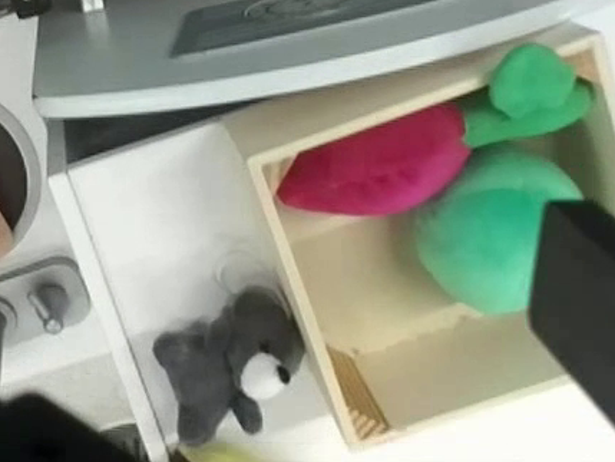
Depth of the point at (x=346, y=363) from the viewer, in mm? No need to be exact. 481
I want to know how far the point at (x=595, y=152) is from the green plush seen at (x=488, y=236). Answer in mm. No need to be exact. 51
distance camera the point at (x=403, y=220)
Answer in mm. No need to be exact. 485
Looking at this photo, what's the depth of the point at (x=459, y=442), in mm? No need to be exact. 522
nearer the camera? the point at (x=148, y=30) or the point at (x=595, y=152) point at (x=595, y=152)
